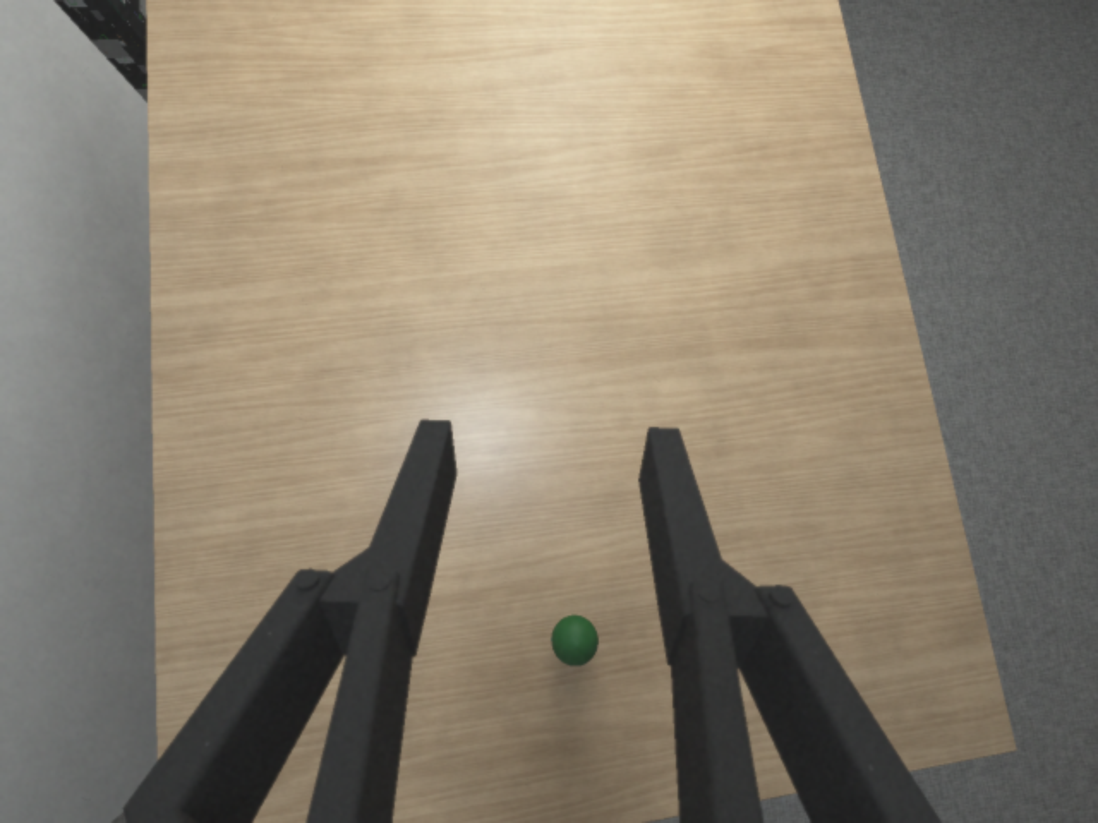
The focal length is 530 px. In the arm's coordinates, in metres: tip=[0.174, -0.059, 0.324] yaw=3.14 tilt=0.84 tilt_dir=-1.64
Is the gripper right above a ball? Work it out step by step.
Ball: pixel (575, 640)
Going straight down, the gripper lands at: (520, 481)
Gap right in the image ≈ 0.048 m
Gap up in the image ≈ -0.126 m
Image right, in the arm's axes = (cos(yaw), sin(yaw)) = (cos(3.14), sin(3.14)) = (-1.000, 0.002)
Image up, in the arm's axes = (-sin(yaw), cos(yaw)) = (-0.002, -1.000)
Move = gap right × image right + gap up × image up = 0.048 × (-1.000, 0.002) + (-0.126) × (-0.002, -1.000) = (-0.048, 0.126) m
New position = tip + move = (0.174, -0.059) + (-0.048, 0.126) = (0.126, 0.067) m
Distance to move = √((-0.048)² + 0.126²) = 0.135 m
Lined up (within 0.02 m)? 0.135 ≥ 0.02, so no
